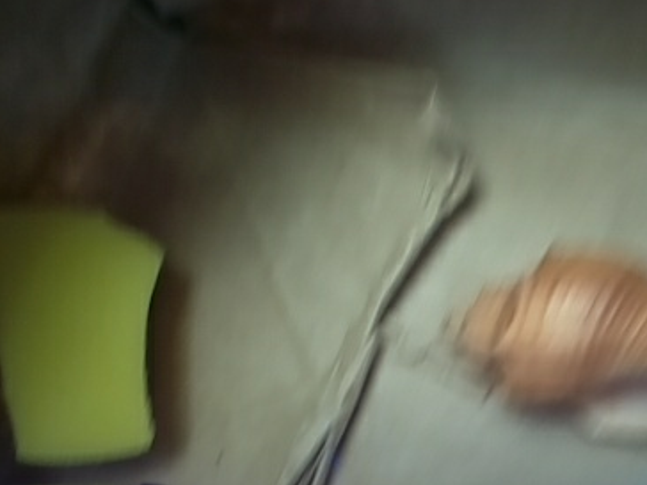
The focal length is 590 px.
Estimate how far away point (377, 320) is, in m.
0.13
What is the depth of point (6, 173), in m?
0.14
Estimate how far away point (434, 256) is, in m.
0.13
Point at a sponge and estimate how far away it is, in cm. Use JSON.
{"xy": [63, 279], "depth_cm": 12.3}
